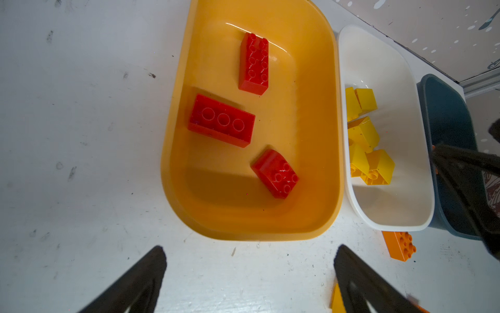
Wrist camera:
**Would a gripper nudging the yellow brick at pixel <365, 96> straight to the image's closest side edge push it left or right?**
right

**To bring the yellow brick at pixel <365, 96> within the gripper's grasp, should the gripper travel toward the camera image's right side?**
yes

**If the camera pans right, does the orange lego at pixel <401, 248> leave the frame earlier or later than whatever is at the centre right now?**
later

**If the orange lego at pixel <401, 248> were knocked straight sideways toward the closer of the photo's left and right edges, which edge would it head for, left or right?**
right

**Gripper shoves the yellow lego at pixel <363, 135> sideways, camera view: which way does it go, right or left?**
right

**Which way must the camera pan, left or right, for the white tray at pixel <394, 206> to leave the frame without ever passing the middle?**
left

